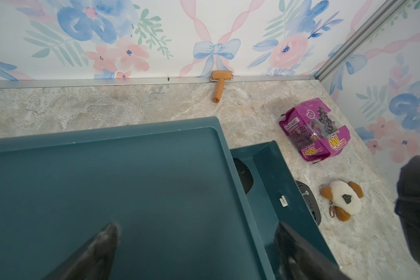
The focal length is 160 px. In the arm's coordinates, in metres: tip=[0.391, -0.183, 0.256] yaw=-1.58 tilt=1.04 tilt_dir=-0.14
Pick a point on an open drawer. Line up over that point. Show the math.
Open drawer: pixel (268, 164)
Spot straight below the gripper: (191, 231)
Gap right in the picture: about 0.168 m
Gap up in the picture: about 0.111 m
Picture right, in the arm's axes = (cos(yaw), sin(yaw)) = (cos(-1.58), sin(-1.58)) = (-0.009, -1.000)
Picture up, in the arm's axes = (-sin(yaw), cos(yaw)) = (1.000, -0.009)
Move = gap right * picture right + gap up * picture up = 0.168 * (-0.009, -1.000) + 0.111 * (1.000, -0.009) = (0.109, -0.169) m
Target = tip + move = (0.391, -0.183) + (0.109, -0.169) = (0.500, -0.352) m
Distance to move = sqrt(0.109^2 + (-0.169)^2) = 0.201 m
Lined up before the move (within 0.02 m)? 0.201 >= 0.02, so no
